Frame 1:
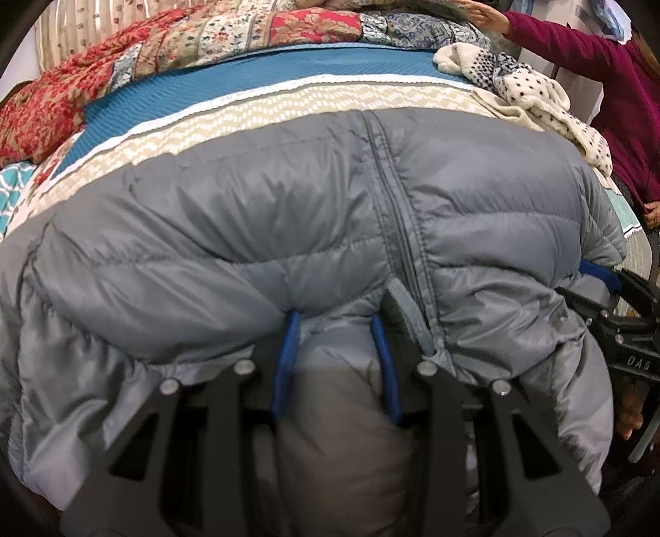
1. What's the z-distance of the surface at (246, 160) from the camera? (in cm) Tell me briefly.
The surface at (246, 160) sits about 10 cm away.
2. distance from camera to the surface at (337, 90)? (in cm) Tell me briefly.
Looks like 30 cm.
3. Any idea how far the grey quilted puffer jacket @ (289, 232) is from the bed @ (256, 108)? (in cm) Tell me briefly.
~28 cm
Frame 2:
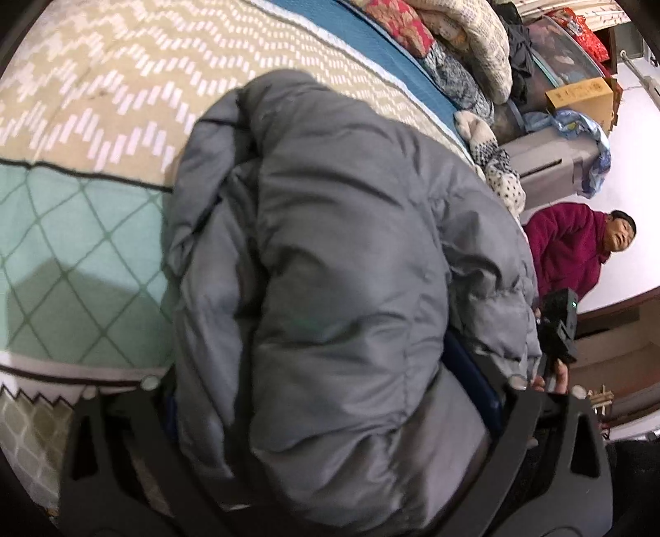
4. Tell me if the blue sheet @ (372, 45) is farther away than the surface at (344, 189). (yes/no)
yes
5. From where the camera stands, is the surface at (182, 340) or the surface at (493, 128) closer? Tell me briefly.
the surface at (182, 340)
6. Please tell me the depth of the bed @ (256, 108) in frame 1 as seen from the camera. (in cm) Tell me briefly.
About 28 cm.
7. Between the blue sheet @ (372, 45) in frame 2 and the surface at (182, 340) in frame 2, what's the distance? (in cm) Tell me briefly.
Close to 54 cm.
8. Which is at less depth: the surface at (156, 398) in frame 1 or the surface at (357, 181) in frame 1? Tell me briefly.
The surface at (156, 398) in frame 1, I think.
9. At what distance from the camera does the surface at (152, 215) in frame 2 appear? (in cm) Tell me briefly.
Around 8 cm.
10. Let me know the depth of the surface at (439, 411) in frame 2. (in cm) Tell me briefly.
Maybe 6 cm.
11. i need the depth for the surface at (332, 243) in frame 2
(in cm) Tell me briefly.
Around 6 cm.
